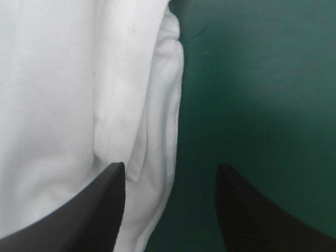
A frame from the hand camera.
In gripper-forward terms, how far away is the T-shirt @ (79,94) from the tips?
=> 2.1 centimetres.
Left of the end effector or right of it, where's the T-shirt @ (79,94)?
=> Left.
